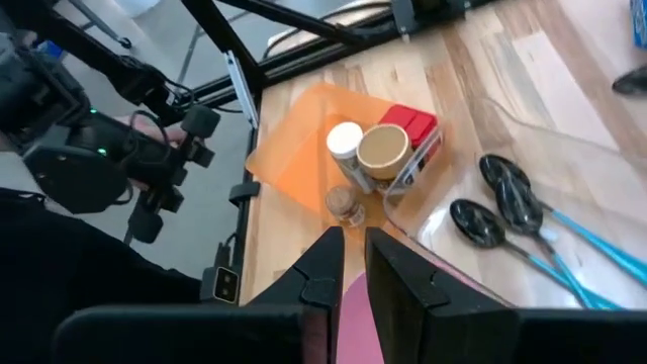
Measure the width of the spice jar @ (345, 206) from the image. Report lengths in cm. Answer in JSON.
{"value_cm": 3.4}
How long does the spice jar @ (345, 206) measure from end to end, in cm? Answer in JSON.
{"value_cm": 5.9}
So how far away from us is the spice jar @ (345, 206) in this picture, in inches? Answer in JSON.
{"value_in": 16.1}
